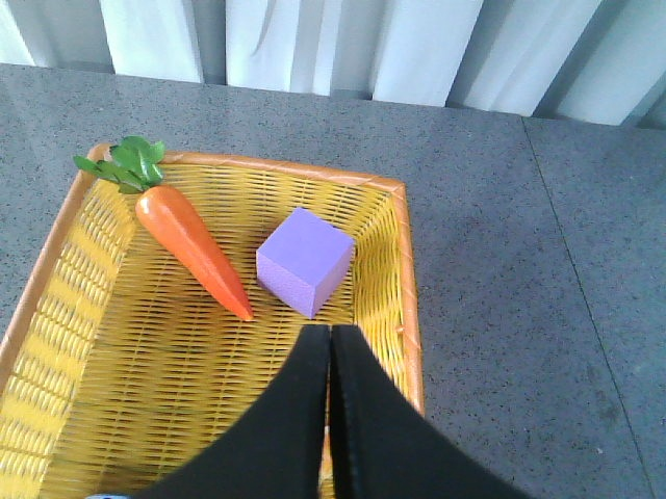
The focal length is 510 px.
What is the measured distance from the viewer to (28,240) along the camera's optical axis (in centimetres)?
47.3

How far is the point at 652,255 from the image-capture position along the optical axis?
1.869 ft

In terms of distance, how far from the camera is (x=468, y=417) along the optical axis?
0.436 meters

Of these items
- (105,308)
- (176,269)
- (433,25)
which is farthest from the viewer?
(433,25)

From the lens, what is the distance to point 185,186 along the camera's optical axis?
468mm

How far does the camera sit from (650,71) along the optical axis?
0.623 m

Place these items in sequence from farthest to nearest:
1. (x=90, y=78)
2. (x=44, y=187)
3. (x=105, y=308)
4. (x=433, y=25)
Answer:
1. (x=90, y=78)
2. (x=433, y=25)
3. (x=44, y=187)
4. (x=105, y=308)

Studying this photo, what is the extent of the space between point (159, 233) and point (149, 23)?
260mm

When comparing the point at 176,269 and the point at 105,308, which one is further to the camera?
the point at 176,269

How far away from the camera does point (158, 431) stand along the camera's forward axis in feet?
1.266

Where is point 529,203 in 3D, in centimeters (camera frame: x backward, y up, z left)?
(-58.6, 3.9, -22.7)

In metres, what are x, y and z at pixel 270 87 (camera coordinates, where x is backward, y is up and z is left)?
(-0.630, 0.184, 0.073)

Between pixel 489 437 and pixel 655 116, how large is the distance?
53.3 centimetres

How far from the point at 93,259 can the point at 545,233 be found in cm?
45.4

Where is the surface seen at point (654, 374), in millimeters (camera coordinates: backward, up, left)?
(-483, -128, -303)

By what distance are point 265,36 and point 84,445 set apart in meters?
0.430

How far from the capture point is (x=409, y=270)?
429mm

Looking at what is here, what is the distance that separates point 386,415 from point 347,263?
37.5 cm

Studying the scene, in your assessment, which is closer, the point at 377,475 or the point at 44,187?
the point at 377,475

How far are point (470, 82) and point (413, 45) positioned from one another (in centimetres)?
11.0

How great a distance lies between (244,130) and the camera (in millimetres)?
591

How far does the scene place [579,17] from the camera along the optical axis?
0.555 metres

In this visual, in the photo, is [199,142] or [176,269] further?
[199,142]
